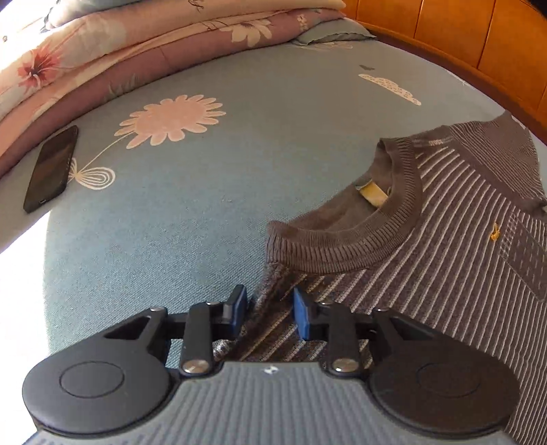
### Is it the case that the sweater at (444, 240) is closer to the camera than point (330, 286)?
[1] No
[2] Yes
1

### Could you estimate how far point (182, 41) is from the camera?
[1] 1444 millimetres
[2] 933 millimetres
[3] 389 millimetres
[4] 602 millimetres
3

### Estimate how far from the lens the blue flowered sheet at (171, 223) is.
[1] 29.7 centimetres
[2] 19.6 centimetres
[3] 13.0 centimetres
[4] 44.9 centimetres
2

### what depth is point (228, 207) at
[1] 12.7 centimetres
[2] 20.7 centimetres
2

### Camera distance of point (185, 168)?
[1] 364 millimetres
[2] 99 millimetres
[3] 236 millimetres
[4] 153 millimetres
3

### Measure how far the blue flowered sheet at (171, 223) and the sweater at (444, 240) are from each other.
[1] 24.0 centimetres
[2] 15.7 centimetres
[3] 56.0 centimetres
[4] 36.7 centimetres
1

